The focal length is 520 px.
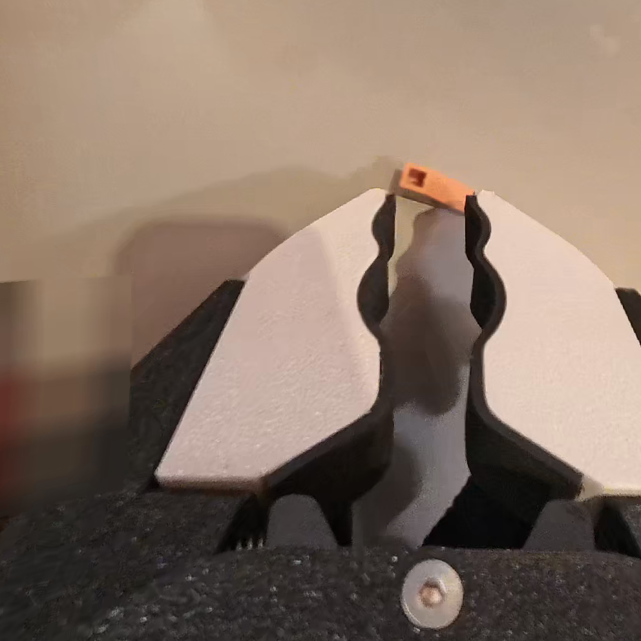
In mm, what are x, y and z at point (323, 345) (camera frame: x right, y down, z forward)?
(1, 3, 85)

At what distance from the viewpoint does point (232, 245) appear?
161mm

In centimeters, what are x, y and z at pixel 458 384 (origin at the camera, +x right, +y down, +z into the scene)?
(4.2, 1.9, 15.5)

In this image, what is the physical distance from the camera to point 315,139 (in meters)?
0.16

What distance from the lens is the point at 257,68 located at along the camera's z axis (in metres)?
0.16

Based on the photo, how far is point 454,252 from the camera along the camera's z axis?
0.508 ft

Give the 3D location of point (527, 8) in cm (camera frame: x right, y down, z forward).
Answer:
(7.0, -10.6, 15.3)

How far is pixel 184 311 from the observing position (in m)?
0.16

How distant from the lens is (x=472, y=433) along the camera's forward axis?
0.08m

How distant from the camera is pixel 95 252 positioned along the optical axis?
0.540ft

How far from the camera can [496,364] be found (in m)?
0.08

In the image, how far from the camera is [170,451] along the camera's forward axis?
0.08 m
